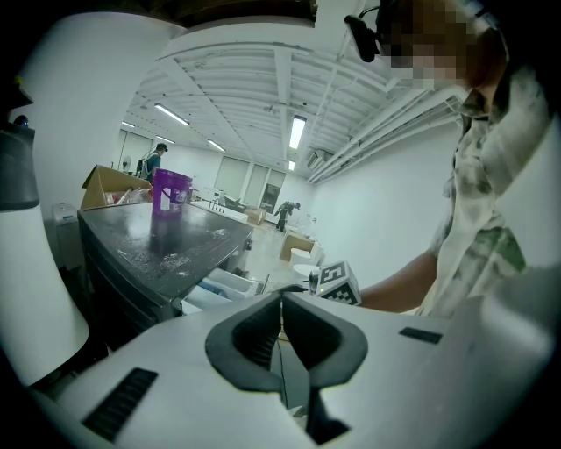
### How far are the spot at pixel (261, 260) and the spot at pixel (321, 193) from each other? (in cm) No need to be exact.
321 cm

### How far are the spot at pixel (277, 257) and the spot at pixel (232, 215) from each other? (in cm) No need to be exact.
154 cm

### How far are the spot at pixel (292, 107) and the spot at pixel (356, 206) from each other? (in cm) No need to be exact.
193 cm

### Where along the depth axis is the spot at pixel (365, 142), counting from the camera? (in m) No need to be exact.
1.55 m

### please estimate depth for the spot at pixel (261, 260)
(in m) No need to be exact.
2.85 m

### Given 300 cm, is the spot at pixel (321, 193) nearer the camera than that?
no

